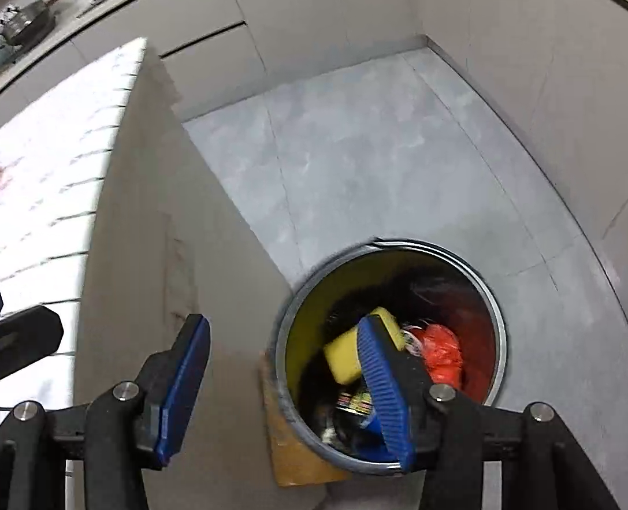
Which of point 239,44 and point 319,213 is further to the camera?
point 239,44

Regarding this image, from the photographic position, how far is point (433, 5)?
1228 mm

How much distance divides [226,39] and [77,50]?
72.1cm

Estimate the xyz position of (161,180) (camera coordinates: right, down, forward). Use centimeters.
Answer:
(-19.6, -9.5, 42.0)

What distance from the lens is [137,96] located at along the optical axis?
357mm

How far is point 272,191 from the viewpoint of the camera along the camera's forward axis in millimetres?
1346

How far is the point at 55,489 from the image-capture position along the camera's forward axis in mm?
49

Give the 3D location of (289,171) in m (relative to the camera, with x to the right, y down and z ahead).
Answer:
(-0.096, -0.329, 1.374)

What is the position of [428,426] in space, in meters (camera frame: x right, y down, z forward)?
(0.027, 0.039, 0.072)

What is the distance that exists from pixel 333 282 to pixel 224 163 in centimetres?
124.7

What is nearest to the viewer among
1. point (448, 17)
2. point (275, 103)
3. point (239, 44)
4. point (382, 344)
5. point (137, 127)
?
point (382, 344)

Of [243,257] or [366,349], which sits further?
[243,257]

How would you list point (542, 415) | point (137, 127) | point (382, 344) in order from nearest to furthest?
point (542, 415) < point (382, 344) < point (137, 127)

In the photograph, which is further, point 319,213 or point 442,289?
point 319,213

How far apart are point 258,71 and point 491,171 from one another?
116.9 centimetres

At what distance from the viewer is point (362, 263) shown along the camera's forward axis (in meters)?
0.388

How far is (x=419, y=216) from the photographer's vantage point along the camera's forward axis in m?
1.138

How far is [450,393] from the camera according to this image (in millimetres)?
80

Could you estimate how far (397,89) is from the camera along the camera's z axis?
1.467 meters

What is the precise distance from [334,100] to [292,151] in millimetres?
353

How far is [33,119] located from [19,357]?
0.501 m

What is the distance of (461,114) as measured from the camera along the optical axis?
1308 mm

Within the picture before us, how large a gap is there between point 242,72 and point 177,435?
5.784ft
